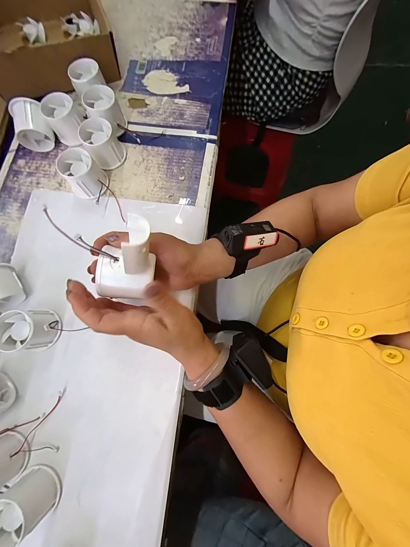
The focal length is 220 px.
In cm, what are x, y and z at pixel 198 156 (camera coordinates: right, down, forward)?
(-1.1, -19.9, 37.0)

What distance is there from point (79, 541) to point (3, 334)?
0.885 ft

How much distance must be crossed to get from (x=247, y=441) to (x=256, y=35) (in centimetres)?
85.6

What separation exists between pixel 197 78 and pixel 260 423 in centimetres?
56.9

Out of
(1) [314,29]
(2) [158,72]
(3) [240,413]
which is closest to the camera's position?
(3) [240,413]

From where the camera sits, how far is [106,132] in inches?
13.46

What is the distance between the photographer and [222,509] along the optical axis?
0.45 meters

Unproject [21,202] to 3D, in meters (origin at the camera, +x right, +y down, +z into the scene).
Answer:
(-0.303, -0.118, 0.357)

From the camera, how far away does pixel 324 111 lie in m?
0.68

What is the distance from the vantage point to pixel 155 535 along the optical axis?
256mm

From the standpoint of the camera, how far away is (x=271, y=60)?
56.1cm

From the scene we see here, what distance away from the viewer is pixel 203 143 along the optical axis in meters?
0.38

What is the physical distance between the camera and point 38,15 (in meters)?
0.41

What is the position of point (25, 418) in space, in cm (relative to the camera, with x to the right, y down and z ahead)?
(-23.9, 19.3, 28.8)

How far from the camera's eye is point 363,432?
161 mm

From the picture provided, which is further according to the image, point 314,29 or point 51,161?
point 314,29

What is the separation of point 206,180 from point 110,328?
27.3 centimetres

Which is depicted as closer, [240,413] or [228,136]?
[240,413]

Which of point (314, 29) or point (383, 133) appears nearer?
point (314, 29)

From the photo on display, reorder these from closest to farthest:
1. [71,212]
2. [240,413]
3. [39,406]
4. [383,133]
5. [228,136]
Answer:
[240,413], [39,406], [71,212], [228,136], [383,133]

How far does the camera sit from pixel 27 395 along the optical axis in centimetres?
29.4

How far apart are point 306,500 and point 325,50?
0.85m

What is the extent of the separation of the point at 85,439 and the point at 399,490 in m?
0.33
